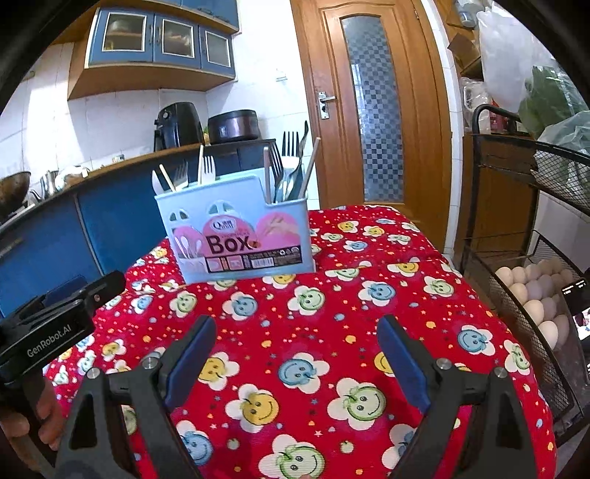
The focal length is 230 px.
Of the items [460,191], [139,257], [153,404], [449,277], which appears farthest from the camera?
[460,191]

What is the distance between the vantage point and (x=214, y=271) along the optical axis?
0.912ft

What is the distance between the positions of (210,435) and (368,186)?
1412 millimetres

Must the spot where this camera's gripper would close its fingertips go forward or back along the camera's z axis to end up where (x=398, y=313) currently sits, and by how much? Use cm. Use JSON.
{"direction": "forward", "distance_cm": 6.0}

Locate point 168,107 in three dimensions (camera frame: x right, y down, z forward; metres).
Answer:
(-0.631, -0.734, 0.807)

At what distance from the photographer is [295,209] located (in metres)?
0.244

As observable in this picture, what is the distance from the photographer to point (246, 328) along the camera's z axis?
211 mm

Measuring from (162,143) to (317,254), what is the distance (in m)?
1.043

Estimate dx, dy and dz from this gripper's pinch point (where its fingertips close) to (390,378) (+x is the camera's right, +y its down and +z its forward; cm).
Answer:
(6.7, 5.1, 0.6)

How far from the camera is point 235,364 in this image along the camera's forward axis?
171 millimetres

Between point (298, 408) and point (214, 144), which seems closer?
point (298, 408)

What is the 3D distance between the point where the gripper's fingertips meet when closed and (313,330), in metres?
0.077

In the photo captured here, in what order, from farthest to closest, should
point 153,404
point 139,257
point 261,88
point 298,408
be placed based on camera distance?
point 261,88, point 139,257, point 298,408, point 153,404

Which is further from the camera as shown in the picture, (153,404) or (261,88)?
(261,88)

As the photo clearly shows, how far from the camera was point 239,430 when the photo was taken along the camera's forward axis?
0.117 metres

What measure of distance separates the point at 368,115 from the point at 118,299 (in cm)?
139.8

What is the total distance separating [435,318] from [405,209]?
4.223 ft

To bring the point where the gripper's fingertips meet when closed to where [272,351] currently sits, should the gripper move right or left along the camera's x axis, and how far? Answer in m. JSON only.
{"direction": "left", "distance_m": 0.021}

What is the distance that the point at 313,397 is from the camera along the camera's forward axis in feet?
0.446

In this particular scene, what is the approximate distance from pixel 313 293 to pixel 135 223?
661 millimetres

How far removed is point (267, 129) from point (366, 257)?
137.4 cm

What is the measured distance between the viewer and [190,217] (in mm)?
245

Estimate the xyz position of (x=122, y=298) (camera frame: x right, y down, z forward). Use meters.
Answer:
(-0.264, 0.064, 0.265)

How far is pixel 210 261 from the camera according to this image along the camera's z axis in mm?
271

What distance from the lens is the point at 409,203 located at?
1255mm

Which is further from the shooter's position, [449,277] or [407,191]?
[407,191]

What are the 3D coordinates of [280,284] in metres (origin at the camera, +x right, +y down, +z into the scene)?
(-0.018, 0.032, 0.259)
